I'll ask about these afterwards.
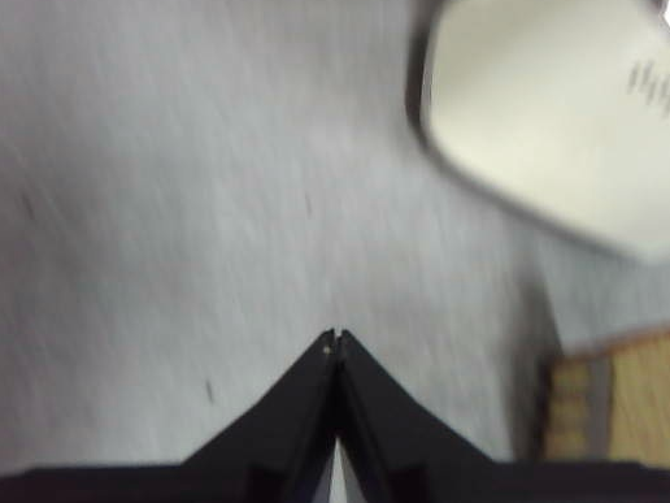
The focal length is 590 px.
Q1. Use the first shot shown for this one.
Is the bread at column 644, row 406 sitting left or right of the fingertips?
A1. right

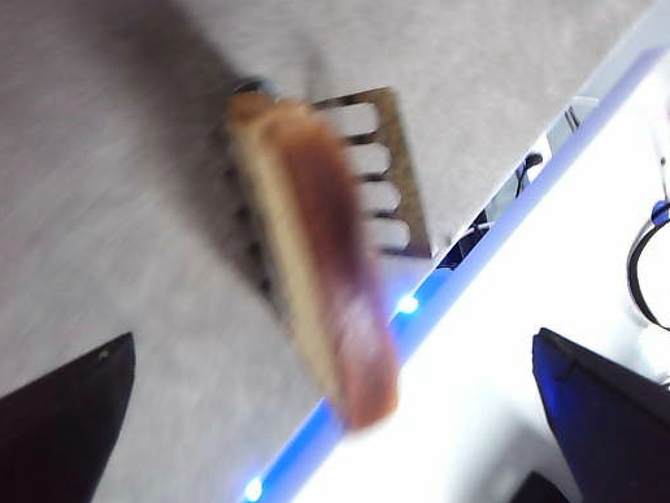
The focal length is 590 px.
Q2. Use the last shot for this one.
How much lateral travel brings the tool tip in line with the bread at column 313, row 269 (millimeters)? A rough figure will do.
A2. left by 8 mm

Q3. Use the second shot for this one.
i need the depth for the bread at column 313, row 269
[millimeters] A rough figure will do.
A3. about 184 mm

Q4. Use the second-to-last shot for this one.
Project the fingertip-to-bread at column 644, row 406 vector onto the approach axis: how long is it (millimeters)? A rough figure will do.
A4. about 164 mm

